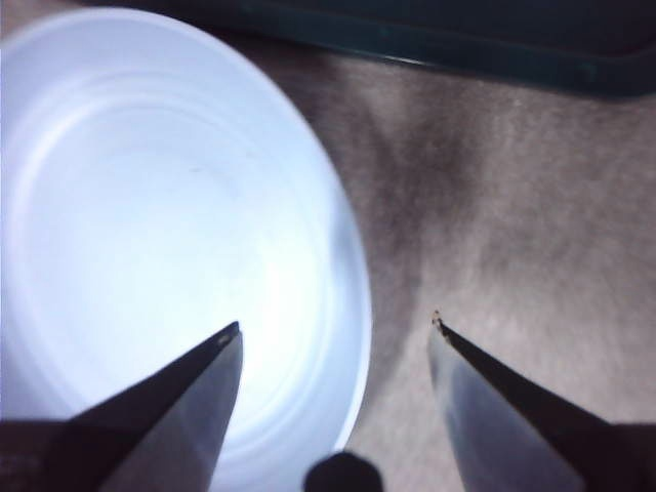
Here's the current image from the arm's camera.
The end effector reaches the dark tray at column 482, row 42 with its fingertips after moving 4 cm to the right, 8 cm up and 4 cm forward.
